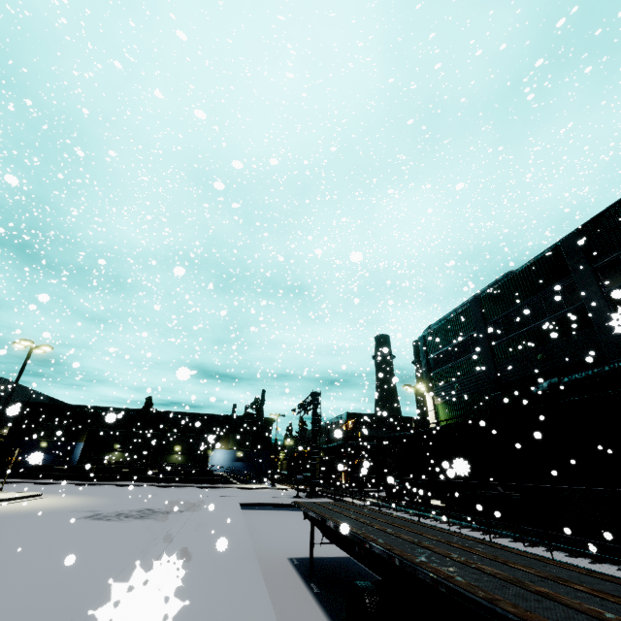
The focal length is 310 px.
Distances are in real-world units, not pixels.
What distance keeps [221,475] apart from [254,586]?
43.4 metres

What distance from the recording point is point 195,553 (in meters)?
8.53

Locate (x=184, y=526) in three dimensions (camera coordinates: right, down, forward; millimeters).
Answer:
(-4999, 8588, 12352)

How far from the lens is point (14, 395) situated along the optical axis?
58.0 metres

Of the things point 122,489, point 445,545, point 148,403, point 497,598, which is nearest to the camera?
point 497,598

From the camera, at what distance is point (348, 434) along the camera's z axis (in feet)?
163

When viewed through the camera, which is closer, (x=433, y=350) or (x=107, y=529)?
(x=107, y=529)

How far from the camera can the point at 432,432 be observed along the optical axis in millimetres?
20297

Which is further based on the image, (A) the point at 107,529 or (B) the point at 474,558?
(A) the point at 107,529

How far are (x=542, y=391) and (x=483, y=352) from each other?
21.5 feet

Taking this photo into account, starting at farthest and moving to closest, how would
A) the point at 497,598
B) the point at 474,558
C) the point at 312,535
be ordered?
the point at 312,535
the point at 474,558
the point at 497,598

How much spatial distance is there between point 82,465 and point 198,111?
1987 inches

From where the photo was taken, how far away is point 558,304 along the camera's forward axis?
61.1 feet

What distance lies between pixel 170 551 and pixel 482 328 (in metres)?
23.5

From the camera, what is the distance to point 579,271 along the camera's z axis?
56.9 feet

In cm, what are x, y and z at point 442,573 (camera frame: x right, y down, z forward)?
(148, 294, 346)

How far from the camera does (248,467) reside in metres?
54.1

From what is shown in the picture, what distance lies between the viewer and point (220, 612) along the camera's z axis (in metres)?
5.07

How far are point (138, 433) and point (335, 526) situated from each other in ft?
159

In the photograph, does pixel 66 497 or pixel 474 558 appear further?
pixel 66 497

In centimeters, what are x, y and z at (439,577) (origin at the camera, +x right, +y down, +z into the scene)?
(140, 291, 338)

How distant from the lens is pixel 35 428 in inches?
1953

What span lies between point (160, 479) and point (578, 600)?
157ft
